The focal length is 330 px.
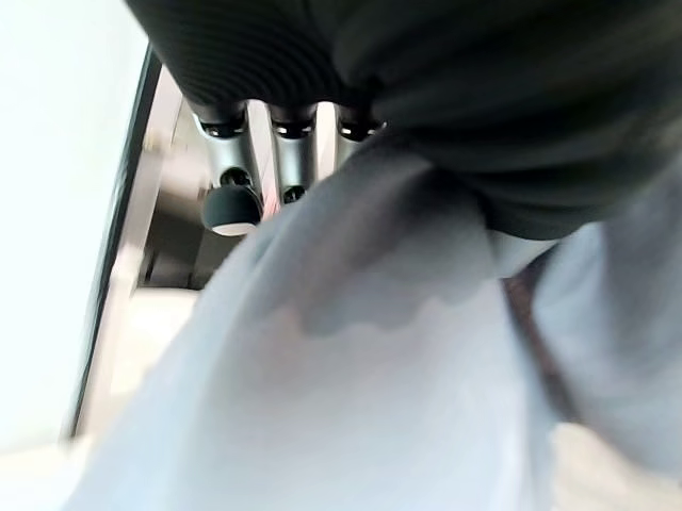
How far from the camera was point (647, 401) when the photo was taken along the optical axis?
0.105m

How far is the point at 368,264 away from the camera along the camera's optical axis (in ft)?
0.259

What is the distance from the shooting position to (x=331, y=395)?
65 millimetres

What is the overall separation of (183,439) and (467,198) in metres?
0.084

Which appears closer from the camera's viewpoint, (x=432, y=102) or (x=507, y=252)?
(x=432, y=102)

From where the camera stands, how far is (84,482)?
0.227 feet

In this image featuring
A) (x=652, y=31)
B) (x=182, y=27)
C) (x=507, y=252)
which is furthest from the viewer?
(x=507, y=252)

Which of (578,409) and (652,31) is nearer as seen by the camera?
(652,31)

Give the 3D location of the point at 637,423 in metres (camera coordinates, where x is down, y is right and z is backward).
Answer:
(0.049, 0.095, -0.110)

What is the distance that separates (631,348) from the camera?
0.341 feet

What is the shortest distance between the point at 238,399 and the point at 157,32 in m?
0.076

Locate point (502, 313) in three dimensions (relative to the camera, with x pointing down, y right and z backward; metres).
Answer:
(0.010, 0.040, -0.087)

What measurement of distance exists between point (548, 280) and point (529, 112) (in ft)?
0.238

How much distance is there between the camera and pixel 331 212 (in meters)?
0.078

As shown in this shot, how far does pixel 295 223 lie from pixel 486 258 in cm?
4.9

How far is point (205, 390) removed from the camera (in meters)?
0.065

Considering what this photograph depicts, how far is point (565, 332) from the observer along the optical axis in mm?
112
